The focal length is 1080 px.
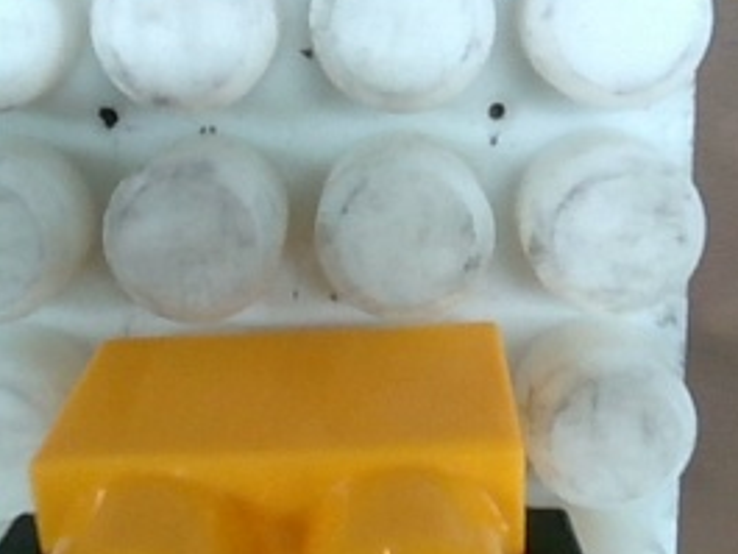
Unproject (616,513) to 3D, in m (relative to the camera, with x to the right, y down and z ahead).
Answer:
(0.039, 0.037, 0.175)

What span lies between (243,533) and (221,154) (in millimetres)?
54

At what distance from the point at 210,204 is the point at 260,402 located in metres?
0.029

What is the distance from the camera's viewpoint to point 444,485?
0.133 meters

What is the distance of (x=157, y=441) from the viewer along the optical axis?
0.138m

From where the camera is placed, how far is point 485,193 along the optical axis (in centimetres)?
16.5

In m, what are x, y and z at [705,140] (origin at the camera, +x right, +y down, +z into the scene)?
(0.057, -0.023, 0.180)

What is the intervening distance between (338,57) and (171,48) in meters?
0.023

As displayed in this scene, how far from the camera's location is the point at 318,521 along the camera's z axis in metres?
0.133

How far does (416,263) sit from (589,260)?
0.084ft

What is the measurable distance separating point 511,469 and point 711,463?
0.250 ft

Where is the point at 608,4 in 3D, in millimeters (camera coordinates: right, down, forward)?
(34, -39, 150)

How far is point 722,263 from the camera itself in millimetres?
187

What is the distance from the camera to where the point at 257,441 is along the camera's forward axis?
0.138 meters

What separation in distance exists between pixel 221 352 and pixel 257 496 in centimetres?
3.2

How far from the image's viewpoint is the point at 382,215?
0.157 meters

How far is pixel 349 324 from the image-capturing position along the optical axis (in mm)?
170

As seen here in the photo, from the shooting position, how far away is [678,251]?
0.525 ft
